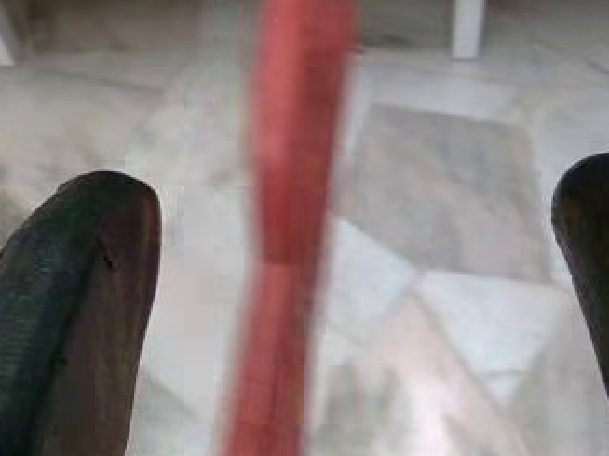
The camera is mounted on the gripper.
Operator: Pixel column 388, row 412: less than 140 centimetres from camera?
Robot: Yes
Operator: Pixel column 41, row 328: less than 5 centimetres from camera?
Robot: No
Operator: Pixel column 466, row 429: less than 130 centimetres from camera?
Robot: Yes
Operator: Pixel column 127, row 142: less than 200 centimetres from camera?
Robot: Yes
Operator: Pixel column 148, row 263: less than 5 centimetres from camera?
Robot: No
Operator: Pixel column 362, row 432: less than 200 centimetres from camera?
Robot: Yes
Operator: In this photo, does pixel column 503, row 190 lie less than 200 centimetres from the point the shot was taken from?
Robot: Yes
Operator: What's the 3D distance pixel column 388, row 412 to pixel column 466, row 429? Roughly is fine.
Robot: 8 centimetres
